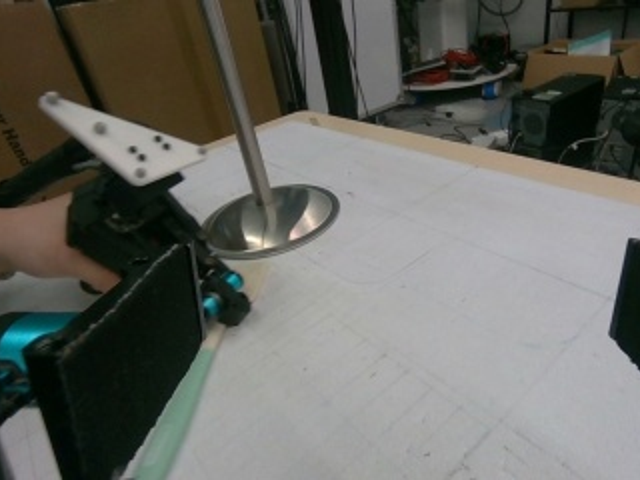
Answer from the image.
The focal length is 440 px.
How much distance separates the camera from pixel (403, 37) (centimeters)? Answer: Depth: 315.8 centimeters.
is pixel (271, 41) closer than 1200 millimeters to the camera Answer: no
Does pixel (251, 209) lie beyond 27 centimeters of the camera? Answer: yes
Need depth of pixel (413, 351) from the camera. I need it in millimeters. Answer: 267 millimeters.
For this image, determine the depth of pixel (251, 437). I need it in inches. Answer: The depth is 9.5 inches.
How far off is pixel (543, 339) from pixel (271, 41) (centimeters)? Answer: Approximately 195.0 centimeters.
